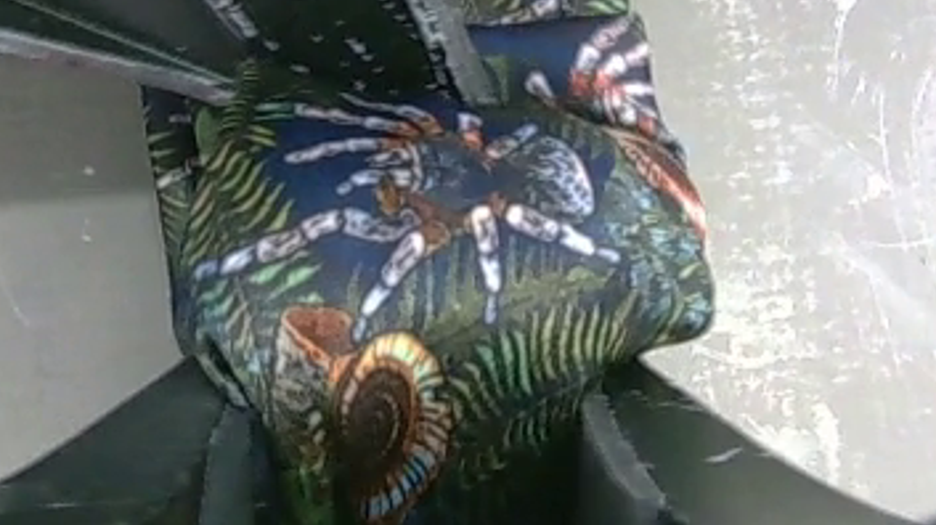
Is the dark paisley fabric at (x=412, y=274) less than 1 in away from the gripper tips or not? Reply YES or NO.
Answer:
NO.
